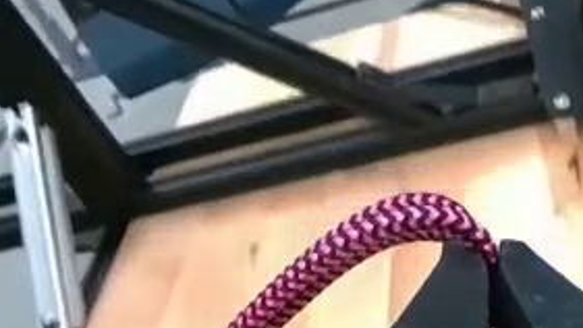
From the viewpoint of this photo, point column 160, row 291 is 16.6in away.
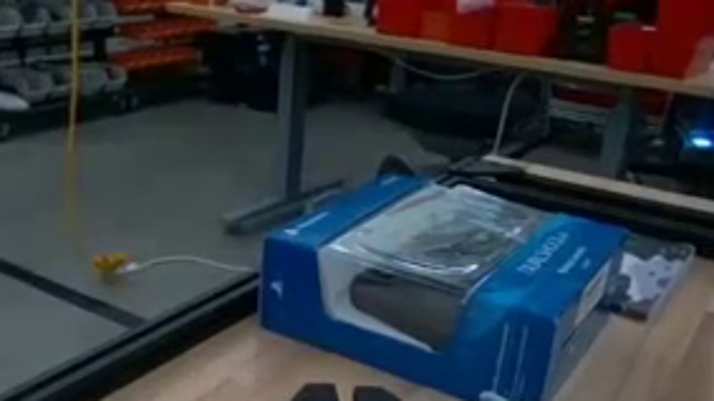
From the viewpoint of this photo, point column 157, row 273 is 91.8in away.
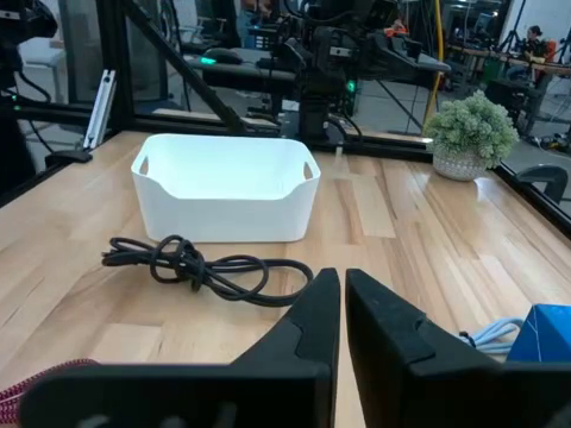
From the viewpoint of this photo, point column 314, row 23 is 23.8in away.
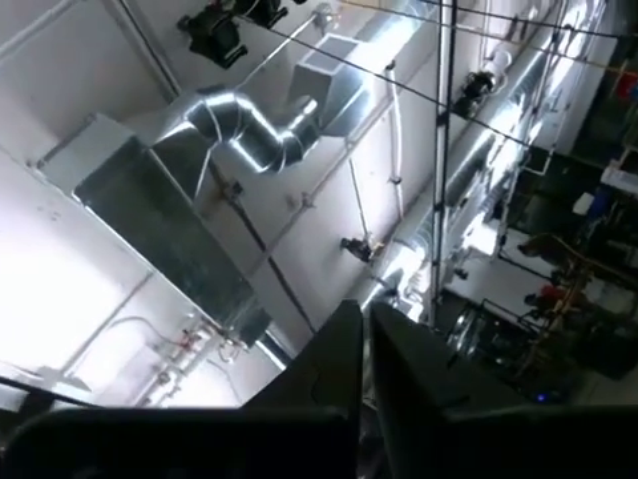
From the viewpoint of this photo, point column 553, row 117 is 185.3in away.
